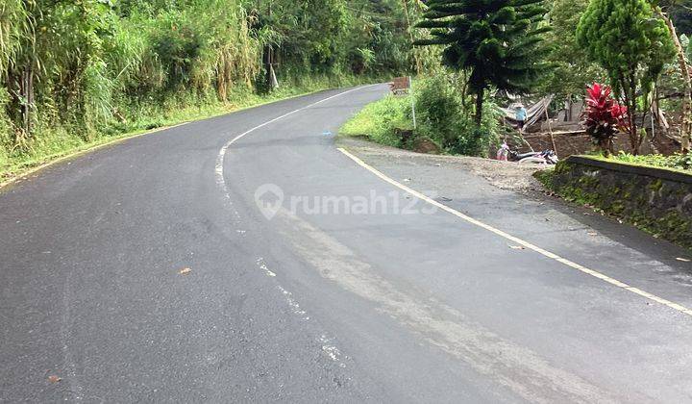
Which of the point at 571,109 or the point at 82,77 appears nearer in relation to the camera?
the point at 82,77

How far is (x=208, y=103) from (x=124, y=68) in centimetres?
798

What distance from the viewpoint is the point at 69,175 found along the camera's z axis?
450 inches

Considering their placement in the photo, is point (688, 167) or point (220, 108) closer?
point (688, 167)

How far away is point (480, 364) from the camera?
13.6 ft

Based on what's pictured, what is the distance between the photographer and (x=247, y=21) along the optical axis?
34031 millimetres

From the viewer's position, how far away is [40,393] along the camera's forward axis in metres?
3.74

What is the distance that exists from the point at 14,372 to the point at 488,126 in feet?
53.2

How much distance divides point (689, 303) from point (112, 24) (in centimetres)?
1786

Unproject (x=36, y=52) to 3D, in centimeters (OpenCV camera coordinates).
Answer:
(-773, -373, 1447)

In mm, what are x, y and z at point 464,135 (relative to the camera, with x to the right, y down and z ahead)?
(3665, -2062, 17922)

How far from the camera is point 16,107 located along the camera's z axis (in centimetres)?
1462

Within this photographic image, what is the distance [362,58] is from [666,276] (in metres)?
48.8

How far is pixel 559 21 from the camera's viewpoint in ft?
67.6

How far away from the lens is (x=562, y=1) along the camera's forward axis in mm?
20594

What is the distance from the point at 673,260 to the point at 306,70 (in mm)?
39750

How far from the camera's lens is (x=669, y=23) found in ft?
33.9

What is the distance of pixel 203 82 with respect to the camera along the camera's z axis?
28219mm

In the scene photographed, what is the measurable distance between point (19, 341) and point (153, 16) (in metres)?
26.1

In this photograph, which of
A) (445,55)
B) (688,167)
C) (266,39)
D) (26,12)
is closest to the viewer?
(688,167)

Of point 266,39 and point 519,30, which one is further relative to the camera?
point 266,39

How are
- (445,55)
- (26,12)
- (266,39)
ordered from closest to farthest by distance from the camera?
(26,12) < (445,55) < (266,39)

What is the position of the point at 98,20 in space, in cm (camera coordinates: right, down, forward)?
(-678, -496, 1591)
